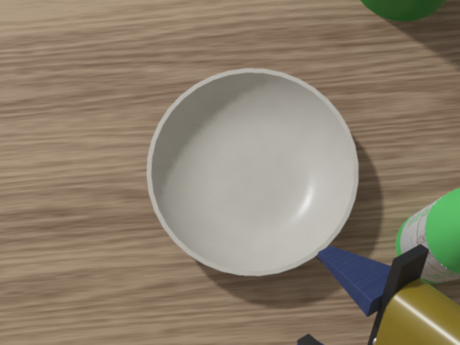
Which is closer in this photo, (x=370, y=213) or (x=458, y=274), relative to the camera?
(x=458, y=274)

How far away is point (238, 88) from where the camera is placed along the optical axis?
0.520 meters

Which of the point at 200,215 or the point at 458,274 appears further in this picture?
the point at 200,215

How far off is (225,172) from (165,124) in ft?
0.176

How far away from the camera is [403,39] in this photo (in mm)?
547

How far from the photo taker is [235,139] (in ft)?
1.735

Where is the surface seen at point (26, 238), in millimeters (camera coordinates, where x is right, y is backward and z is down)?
(-138, -520, 45)

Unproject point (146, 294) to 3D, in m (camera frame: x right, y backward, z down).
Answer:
(-0.056, -0.512, 0.081)

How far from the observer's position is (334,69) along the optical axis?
1.780ft

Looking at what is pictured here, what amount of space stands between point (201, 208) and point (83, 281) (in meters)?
0.093

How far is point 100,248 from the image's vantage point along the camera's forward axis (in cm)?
51.9

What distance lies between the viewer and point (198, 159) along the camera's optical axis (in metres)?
0.525

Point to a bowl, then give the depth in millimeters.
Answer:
(252, 172), 524 millimeters

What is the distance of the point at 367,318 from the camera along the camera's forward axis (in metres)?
0.508

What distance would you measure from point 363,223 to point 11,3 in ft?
0.970

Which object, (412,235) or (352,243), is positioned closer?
(412,235)

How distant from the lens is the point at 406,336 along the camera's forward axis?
358 mm

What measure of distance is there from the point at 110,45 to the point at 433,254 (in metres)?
0.268
